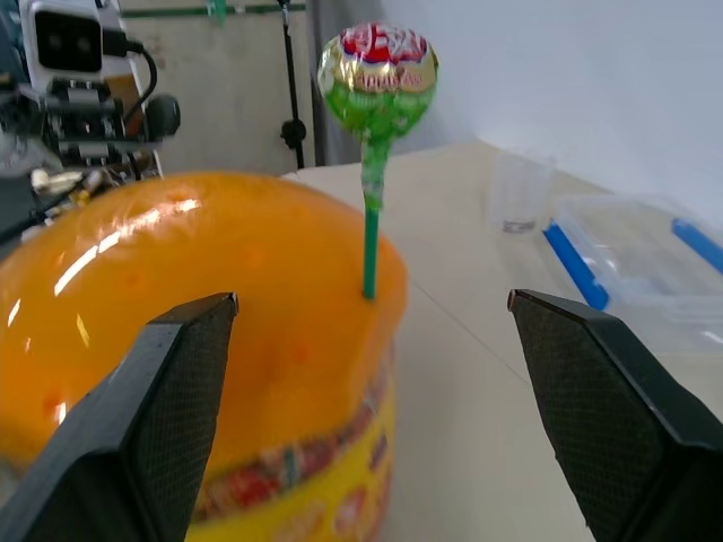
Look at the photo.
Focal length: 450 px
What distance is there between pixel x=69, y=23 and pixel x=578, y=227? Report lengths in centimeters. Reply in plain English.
From pixel x=69, y=23 to pixel x=578, y=227 it is 47.4 cm.

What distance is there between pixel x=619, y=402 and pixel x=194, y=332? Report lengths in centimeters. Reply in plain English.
From pixel x=619, y=402 to pixel x=194, y=332 it is 6.8 cm.

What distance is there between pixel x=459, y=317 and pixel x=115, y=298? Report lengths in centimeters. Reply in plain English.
From pixel x=459, y=317 to pixel x=115, y=298 it is 35.1 cm.

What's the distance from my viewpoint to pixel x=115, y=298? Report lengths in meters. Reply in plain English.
The range from the camera to pixel x=115, y=298 is 0.119 m.

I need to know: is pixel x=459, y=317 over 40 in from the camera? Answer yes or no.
no

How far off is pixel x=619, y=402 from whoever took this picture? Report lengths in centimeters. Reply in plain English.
The range from the camera to pixel x=619, y=402 is 6.4 cm.

